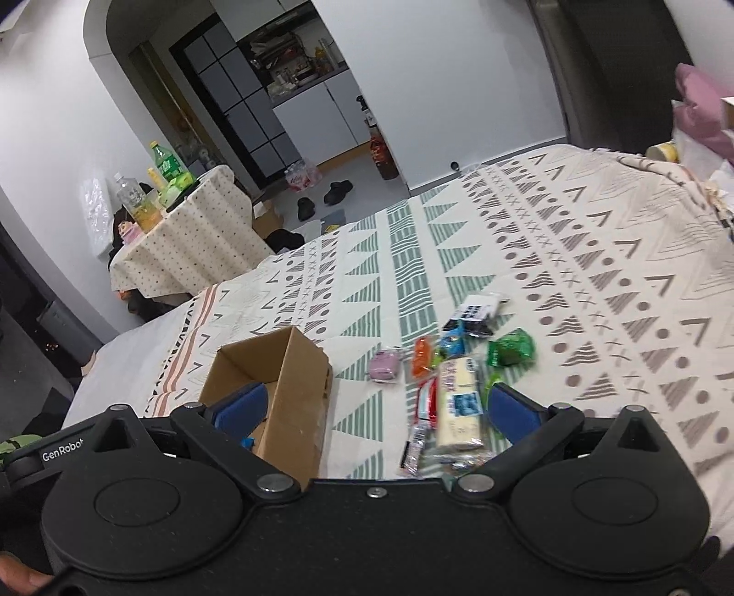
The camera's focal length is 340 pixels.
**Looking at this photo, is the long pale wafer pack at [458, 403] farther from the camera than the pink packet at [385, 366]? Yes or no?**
no

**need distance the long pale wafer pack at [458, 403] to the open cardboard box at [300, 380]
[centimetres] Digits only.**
18.6

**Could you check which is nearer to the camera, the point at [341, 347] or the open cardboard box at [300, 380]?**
open cardboard box at [300, 380]

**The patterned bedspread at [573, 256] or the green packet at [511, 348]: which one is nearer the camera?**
green packet

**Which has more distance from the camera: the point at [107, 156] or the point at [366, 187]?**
point at [366, 187]

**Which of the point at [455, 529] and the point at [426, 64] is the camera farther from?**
point at [426, 64]

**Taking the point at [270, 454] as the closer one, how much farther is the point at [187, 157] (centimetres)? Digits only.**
239.6

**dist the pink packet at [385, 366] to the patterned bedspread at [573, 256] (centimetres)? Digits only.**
30.5

